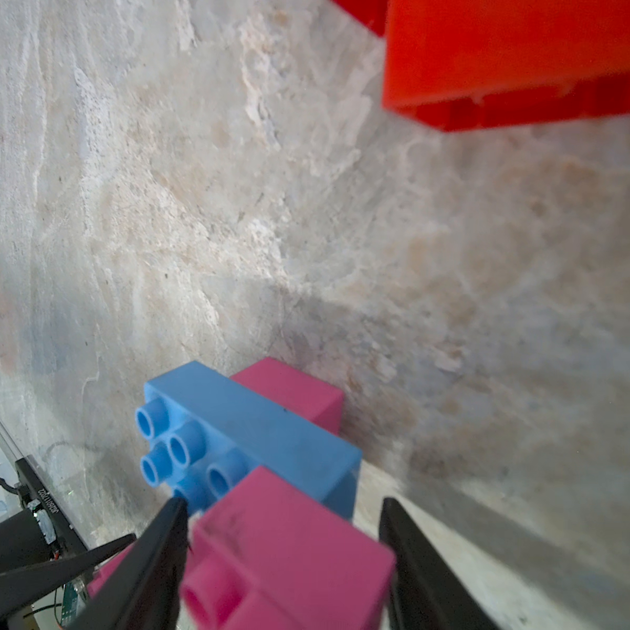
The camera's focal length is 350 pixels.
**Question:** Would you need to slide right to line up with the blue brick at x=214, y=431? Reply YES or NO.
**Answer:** NO

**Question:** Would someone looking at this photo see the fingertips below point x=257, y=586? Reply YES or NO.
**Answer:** NO

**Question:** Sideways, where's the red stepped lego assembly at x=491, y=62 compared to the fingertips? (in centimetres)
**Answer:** right by 2.4 centimetres

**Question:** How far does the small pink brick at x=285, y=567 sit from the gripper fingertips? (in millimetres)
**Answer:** 36 millimetres

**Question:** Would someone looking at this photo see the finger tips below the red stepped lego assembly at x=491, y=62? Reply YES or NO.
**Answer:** YES

